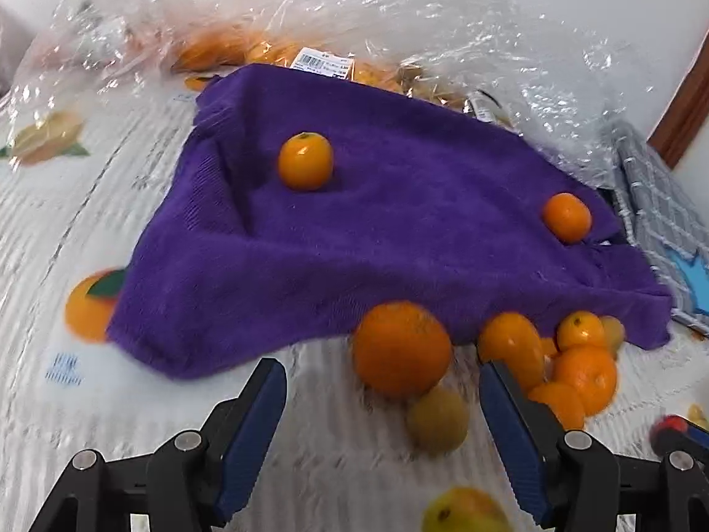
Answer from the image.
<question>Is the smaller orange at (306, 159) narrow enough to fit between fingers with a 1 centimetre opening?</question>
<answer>no</answer>
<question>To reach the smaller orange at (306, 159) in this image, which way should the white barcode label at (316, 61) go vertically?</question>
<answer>down</answer>
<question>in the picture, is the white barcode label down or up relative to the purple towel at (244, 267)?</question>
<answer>up</answer>
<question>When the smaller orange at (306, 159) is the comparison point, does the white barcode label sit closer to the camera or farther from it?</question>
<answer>farther</answer>
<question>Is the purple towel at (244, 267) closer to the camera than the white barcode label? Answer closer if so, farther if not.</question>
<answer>closer</answer>
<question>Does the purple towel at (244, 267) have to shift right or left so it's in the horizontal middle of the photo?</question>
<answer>right</answer>
